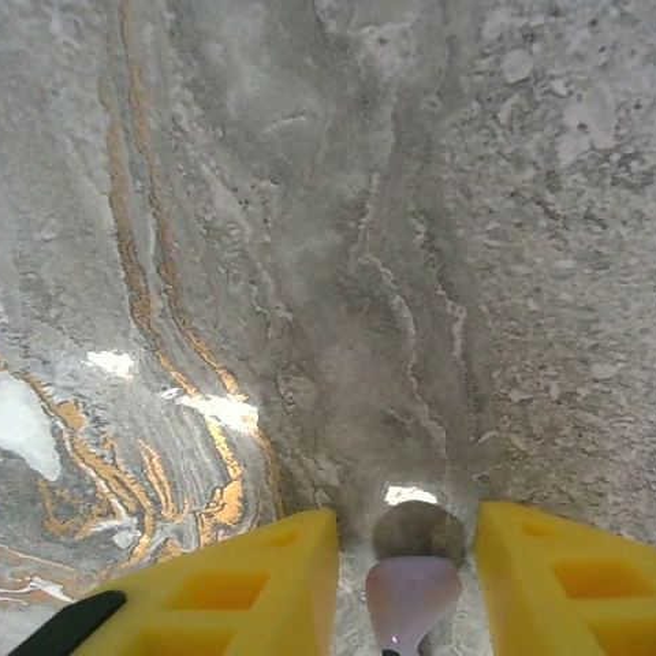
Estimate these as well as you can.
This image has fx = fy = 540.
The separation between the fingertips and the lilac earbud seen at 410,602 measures 1.1 cm.
